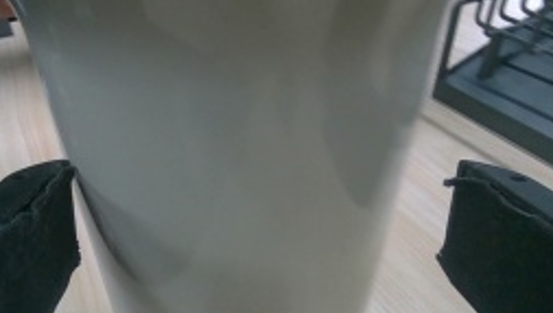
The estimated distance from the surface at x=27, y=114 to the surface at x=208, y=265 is two hundred forty-five millimetres.
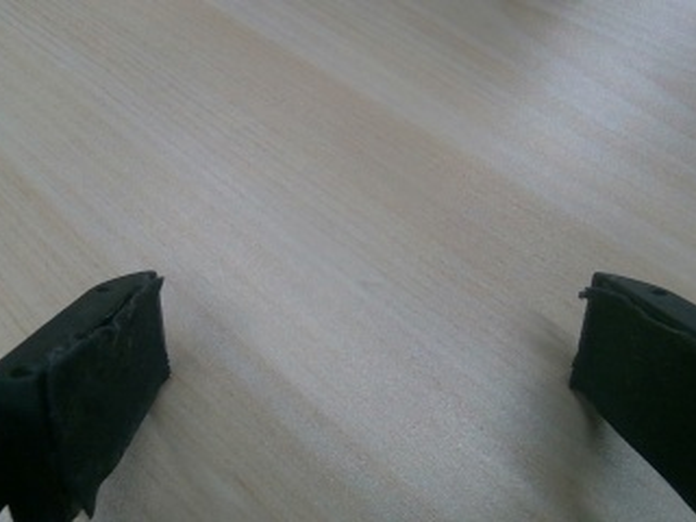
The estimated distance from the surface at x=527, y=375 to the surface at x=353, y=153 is seventy millimetres.
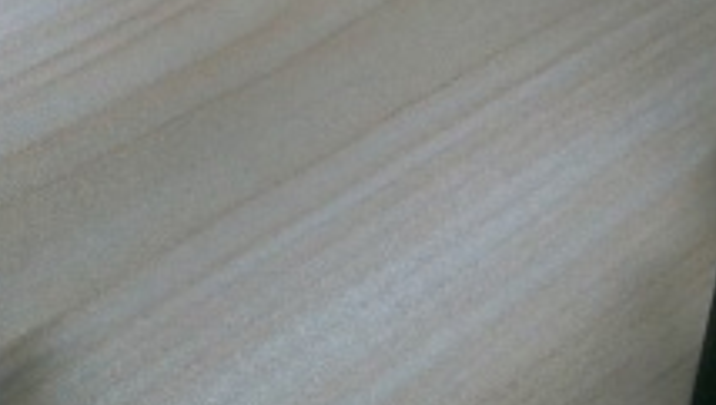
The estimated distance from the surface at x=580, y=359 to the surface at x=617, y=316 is nine millimetres.
